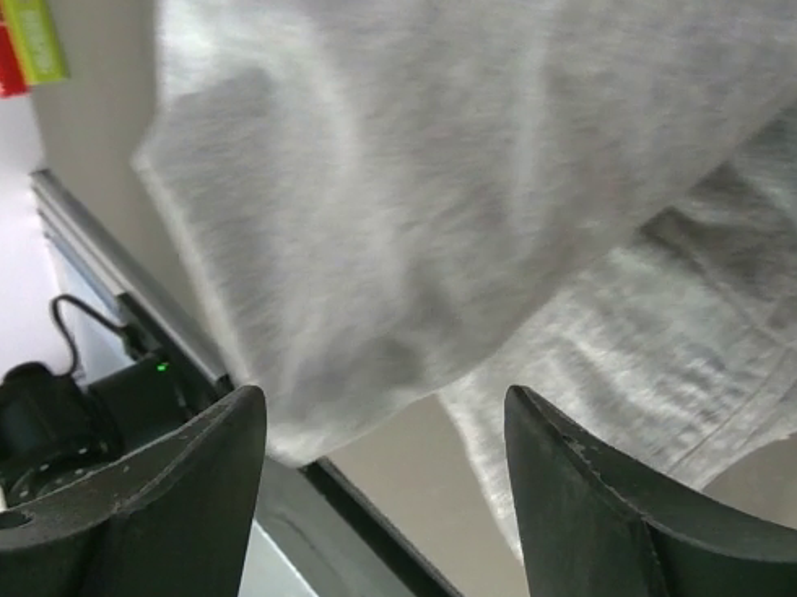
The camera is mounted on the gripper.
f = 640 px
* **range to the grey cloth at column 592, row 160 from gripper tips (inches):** 2.8
